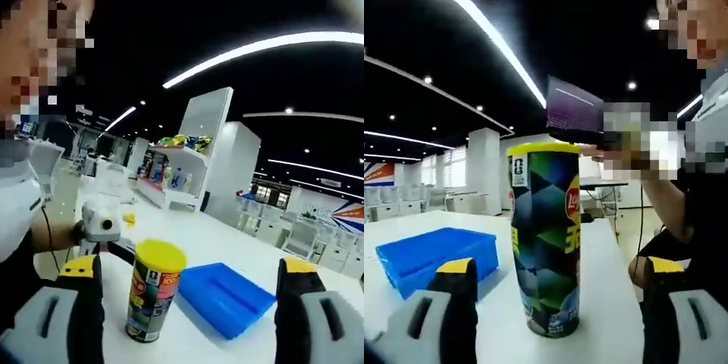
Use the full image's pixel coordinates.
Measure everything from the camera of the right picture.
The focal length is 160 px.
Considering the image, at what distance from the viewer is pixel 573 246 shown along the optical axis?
12.4cm

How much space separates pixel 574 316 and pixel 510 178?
0.16 m

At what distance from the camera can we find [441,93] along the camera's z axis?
2.21 meters

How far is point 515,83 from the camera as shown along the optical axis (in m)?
2.66

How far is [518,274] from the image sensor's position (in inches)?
5.03

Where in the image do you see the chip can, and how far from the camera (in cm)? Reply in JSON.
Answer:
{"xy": [544, 251], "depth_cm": 11.6}

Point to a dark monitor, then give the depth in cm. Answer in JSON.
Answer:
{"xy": [573, 114], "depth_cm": 90.5}

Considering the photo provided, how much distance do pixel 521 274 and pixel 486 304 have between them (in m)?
0.14

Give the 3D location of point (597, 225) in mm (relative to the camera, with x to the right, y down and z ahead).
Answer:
(202, 171, 600)

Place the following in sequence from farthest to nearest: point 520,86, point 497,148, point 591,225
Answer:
1. point 497,148
2. point 520,86
3. point 591,225

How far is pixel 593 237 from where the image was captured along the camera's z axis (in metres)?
0.47

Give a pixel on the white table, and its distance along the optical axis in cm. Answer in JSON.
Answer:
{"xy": [612, 288], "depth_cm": 20.1}

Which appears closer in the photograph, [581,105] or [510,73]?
[581,105]

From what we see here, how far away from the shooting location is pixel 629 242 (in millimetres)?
1945

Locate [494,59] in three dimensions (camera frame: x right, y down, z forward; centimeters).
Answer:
(-87.7, -195.4, 192.7)

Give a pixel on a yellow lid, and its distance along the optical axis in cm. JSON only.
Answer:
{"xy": [542, 148], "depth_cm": 11.6}

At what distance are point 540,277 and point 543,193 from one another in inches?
2.76

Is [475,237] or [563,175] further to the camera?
[475,237]

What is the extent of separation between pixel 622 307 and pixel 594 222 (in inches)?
19.80

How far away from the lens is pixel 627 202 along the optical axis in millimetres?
4040

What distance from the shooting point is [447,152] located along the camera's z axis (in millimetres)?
5413

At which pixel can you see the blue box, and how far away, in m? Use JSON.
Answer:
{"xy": [437, 254], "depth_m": 0.295}
